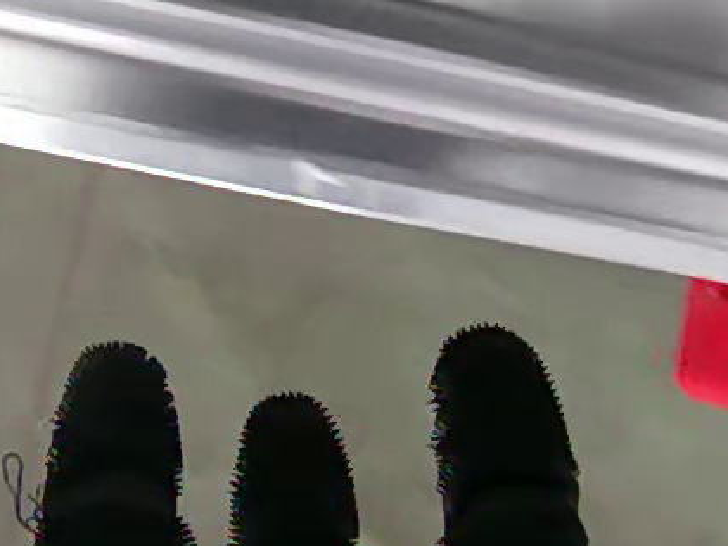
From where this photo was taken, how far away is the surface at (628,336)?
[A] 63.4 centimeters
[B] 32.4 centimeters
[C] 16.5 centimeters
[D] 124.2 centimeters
[A] 63.4 centimeters
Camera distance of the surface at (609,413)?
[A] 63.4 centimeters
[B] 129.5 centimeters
[A] 63.4 centimeters
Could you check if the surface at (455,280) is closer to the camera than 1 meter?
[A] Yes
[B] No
[A] Yes
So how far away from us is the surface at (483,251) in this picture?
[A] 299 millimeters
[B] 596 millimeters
[B] 596 millimeters
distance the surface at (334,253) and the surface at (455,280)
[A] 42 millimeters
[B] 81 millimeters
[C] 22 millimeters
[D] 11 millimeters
[B] 81 millimeters
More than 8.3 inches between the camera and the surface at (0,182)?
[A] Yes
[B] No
[A] Yes
